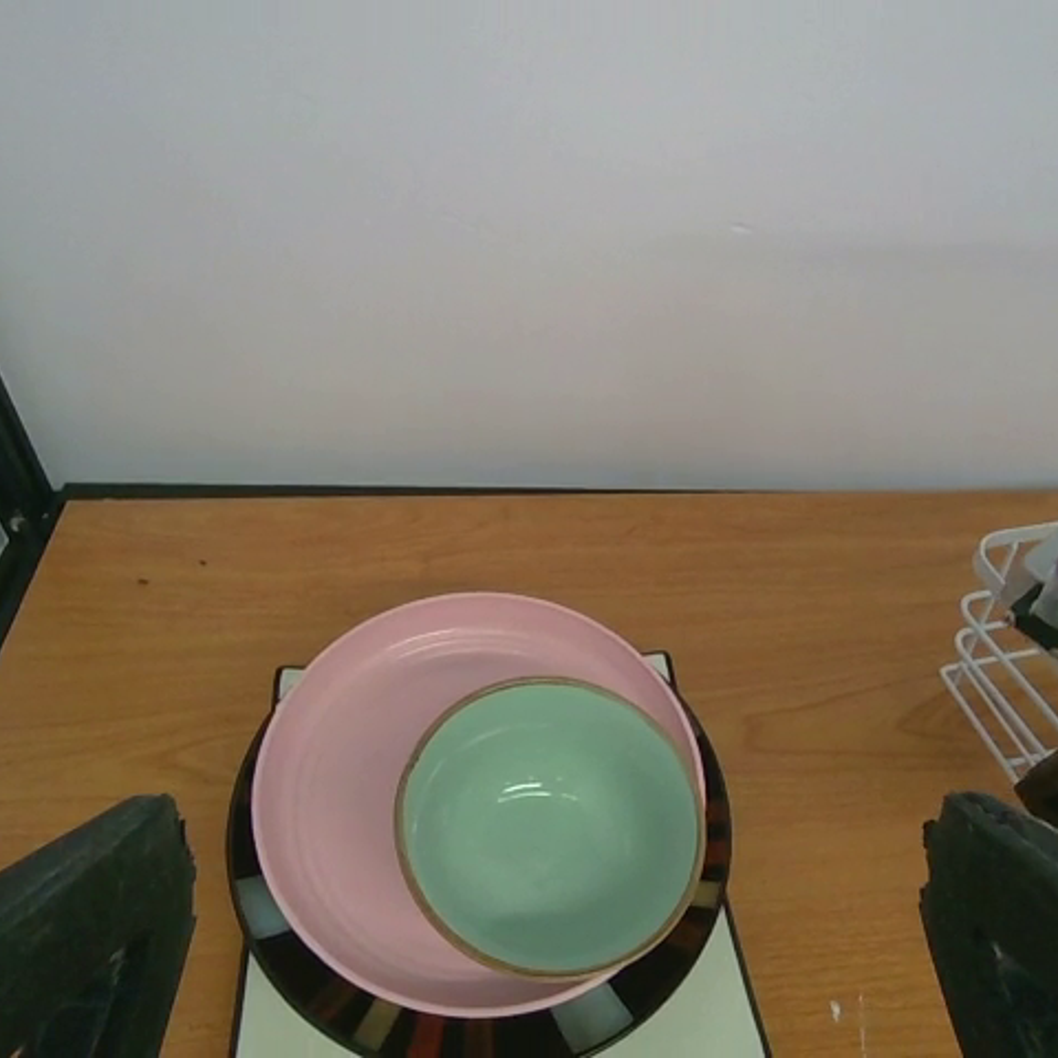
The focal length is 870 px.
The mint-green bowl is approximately 11.8 cm in width.
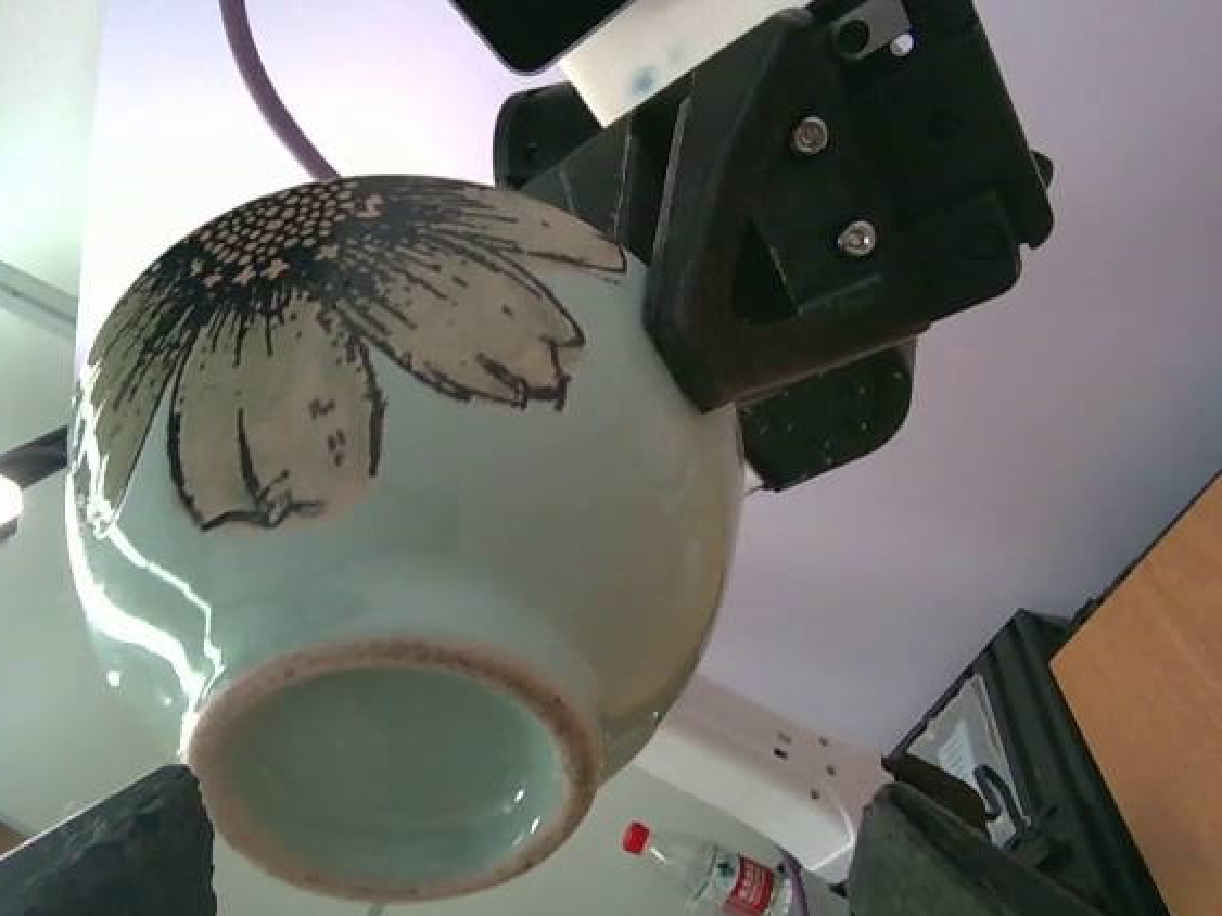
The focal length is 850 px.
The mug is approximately 8.5 cm in width.
